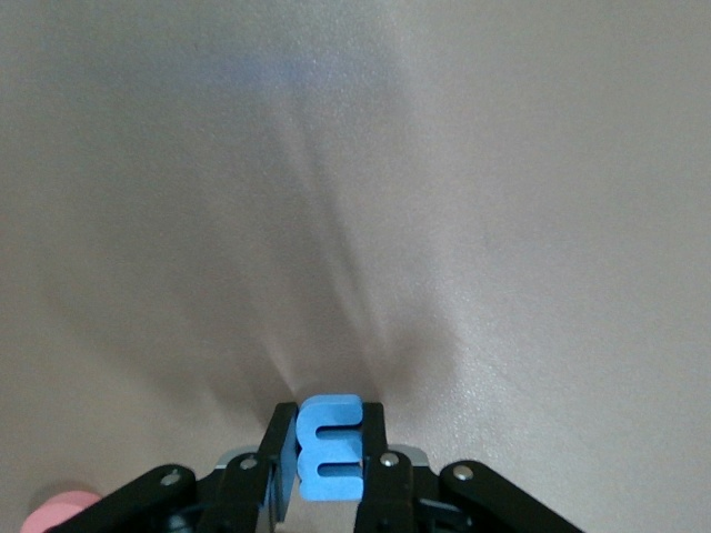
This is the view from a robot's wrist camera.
Prompt: What's the distance to the spot at pixel x=677, y=183 from the camera position? [centimeters] Digits only.
Response: 15.0

Prompt: what is distance of the spot at pixel x=567, y=184 to the camera
[centimeters] Digits only.
Response: 15.0

Prompt: What's the distance from my viewpoint to the spot at pixel x=33, y=146? [centimeters] Digits only.
Response: 14.8

